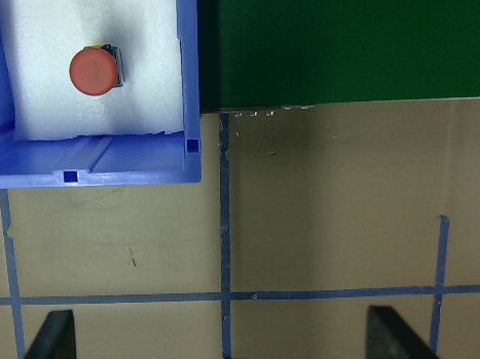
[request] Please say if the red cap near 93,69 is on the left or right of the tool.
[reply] Left
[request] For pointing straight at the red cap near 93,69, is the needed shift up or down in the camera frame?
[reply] Up
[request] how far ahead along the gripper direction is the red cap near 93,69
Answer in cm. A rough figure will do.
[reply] 23 centimetres
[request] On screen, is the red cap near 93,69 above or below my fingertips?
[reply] Above
